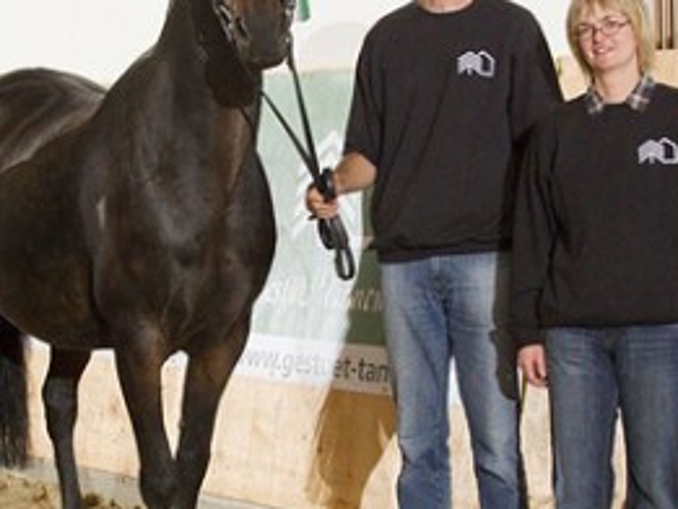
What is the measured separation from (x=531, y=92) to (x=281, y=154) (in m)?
1.81

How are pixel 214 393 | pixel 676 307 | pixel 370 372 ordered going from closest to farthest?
pixel 676 307 < pixel 214 393 < pixel 370 372

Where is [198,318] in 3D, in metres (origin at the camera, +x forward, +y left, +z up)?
(3.70, 0.38, -0.17)

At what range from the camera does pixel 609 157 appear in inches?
124

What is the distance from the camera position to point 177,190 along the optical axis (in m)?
3.59

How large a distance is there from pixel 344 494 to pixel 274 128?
139cm

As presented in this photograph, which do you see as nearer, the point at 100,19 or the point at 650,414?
the point at 650,414

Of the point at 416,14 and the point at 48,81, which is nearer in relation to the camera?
the point at 416,14

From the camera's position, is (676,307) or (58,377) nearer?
(676,307)

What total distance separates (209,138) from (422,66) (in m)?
0.58

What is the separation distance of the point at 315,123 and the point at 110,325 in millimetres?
1399

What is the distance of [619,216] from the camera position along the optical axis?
3.13 meters

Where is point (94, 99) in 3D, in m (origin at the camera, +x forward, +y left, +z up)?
(4.79, 0.86, 0.55)

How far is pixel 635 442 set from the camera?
10.5 ft

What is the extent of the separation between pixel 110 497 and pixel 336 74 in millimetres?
2002

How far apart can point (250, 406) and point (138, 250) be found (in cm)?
158

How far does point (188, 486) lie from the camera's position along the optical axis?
3801 millimetres

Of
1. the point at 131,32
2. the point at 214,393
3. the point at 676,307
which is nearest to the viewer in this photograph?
the point at 676,307

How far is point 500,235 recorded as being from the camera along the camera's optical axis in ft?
11.4

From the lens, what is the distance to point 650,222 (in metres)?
3.12

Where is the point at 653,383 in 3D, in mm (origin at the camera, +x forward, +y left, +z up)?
(3156, -709, -291)

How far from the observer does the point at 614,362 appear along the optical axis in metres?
3.22

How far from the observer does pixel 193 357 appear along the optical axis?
3832 millimetres
